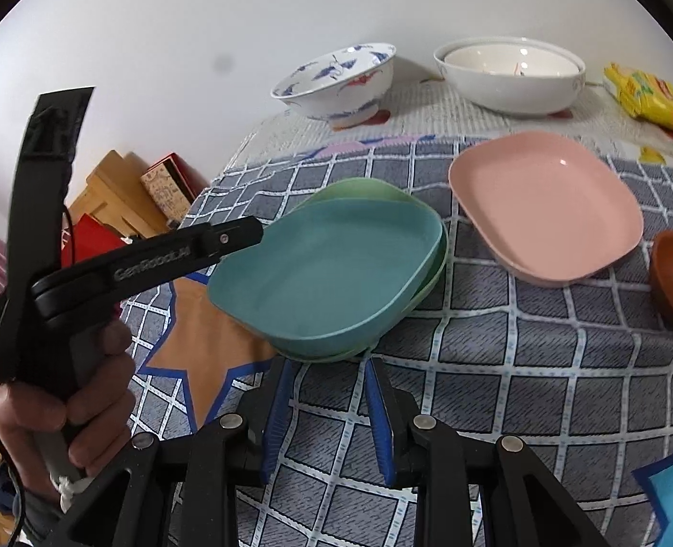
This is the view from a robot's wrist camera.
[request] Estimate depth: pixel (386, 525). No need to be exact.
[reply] 12 centimeters
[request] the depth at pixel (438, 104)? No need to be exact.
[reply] 33 centimeters
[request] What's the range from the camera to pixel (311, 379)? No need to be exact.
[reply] 18 centimeters
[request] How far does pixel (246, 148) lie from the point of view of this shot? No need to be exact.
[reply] 46 centimeters
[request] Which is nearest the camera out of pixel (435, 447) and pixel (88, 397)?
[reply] pixel (435, 447)
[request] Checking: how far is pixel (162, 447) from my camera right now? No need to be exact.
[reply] 6 centimeters
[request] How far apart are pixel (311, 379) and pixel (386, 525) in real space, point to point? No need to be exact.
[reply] 10 centimeters
